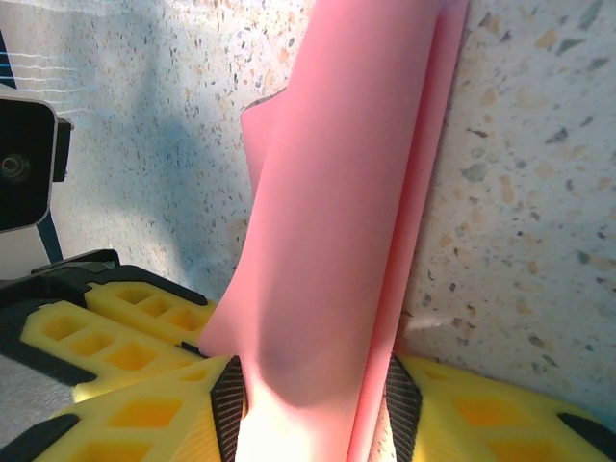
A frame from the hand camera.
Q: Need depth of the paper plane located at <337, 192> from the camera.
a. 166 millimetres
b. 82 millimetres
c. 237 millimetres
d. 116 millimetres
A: b
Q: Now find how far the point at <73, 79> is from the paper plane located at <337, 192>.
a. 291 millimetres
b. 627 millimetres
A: a
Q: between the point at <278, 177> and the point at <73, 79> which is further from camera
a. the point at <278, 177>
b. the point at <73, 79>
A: b
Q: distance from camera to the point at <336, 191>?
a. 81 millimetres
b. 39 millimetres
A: a
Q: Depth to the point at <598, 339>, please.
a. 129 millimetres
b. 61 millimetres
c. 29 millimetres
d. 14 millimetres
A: b
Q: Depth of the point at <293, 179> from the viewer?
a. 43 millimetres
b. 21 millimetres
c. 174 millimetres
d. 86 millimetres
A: d
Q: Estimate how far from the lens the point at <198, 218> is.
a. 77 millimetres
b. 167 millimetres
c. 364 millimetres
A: b
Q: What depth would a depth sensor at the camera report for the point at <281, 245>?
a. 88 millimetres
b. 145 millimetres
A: a
